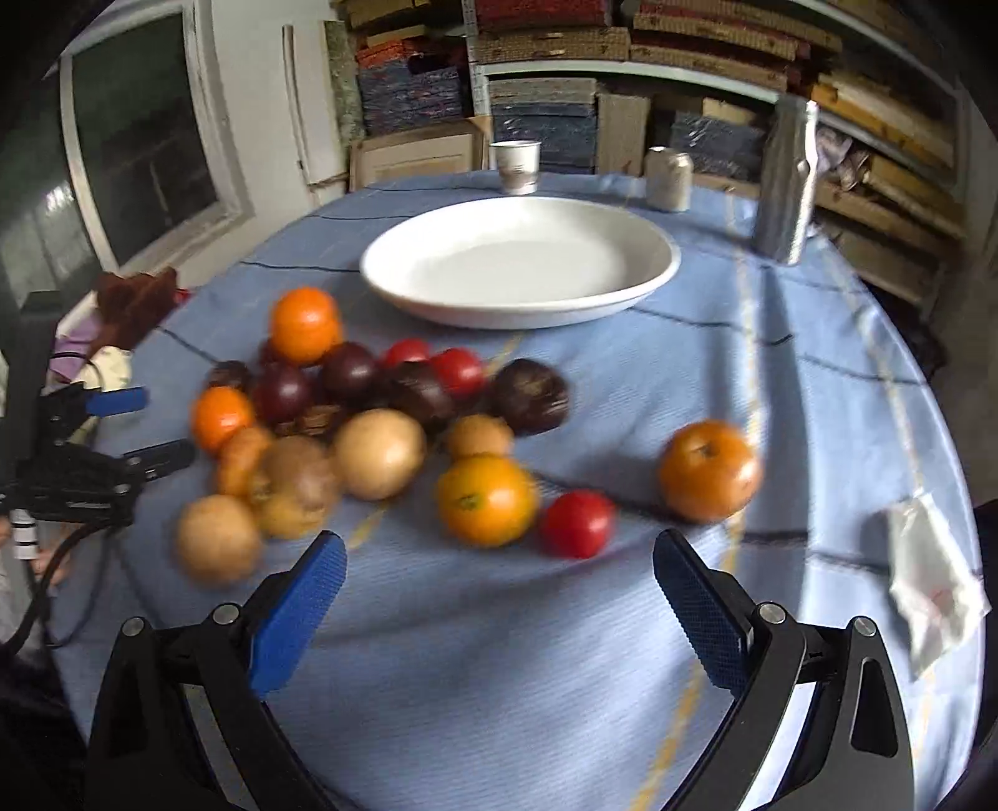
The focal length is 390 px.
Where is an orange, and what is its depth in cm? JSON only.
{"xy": [486, 496], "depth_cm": 13.2}
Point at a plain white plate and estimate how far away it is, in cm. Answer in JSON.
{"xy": [504, 263], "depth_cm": 31.5}
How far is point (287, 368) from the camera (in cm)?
19.5
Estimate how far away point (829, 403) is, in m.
0.19
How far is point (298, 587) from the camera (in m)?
0.08
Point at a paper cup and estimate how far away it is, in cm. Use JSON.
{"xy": [518, 159], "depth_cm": 46.5}
